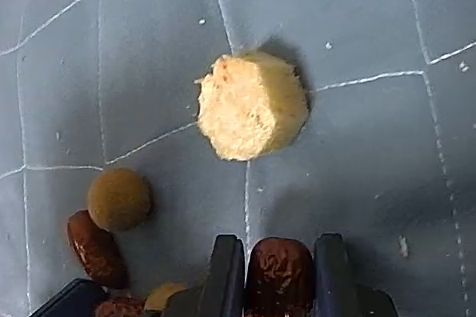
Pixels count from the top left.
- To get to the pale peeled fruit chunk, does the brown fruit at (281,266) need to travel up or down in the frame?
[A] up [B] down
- A
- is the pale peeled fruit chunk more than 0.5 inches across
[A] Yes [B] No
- A
